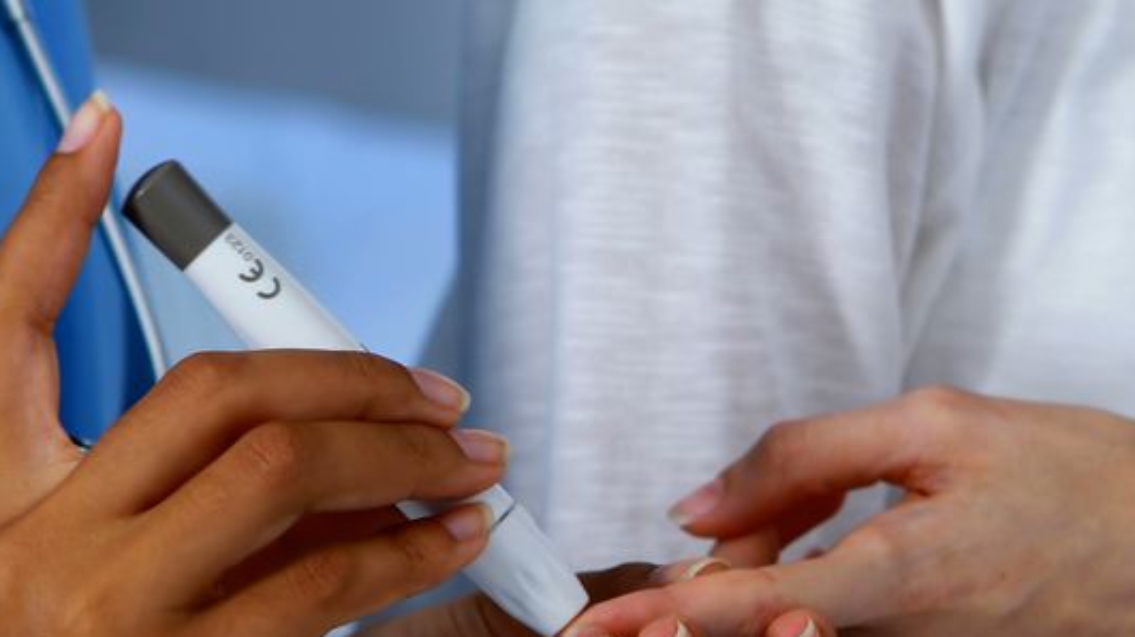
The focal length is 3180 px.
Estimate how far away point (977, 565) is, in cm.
59.3
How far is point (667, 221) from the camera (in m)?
0.624
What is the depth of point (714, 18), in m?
0.620
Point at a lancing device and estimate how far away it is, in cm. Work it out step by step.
Position in the image: (313, 328)
Opposite edges: (146, 172), (571, 614)
Size in pixels = sqrt((571 - 146)**2 + (614 - 172)**2) = 613 px
True size ~ 10.0 cm
Depth = focal length * true size / size in pixels = 3180 * 10.0 / 613 = 51.9 cm
